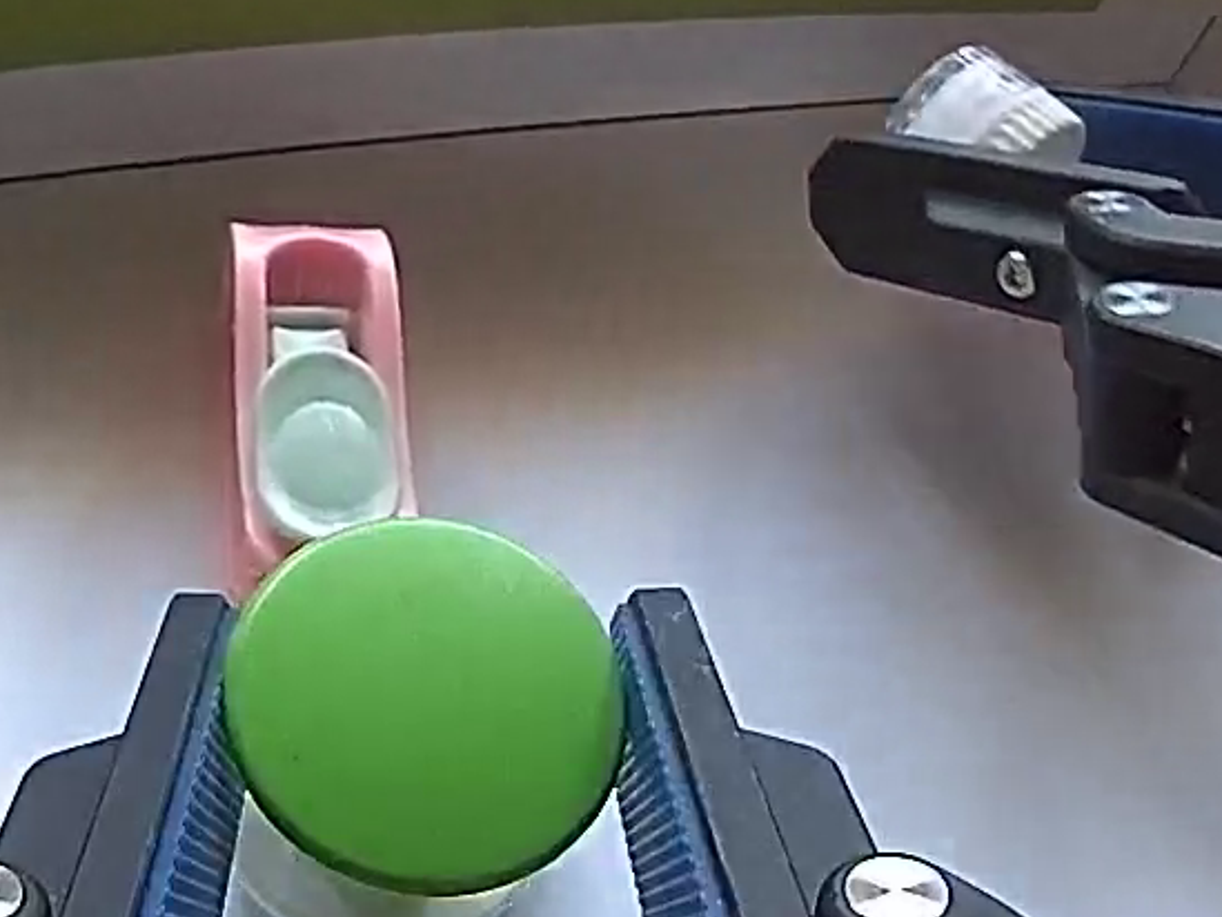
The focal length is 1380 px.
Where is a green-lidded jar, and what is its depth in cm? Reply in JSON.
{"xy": [417, 682], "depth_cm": 10.6}
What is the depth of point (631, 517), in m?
0.160
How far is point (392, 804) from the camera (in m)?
0.100
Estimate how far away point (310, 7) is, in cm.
16.6
